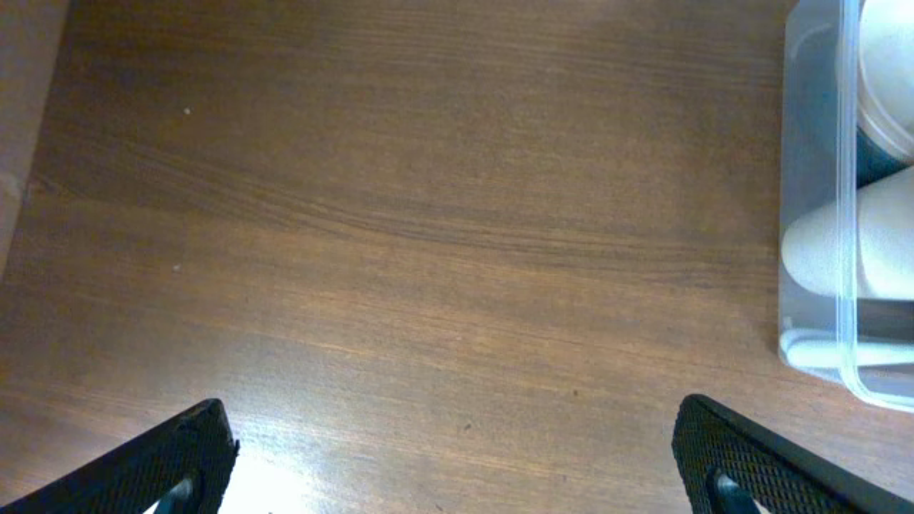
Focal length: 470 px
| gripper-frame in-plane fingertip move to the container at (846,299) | right 0.233 m, then down 0.071 m |
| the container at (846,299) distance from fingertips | 0.294 m |
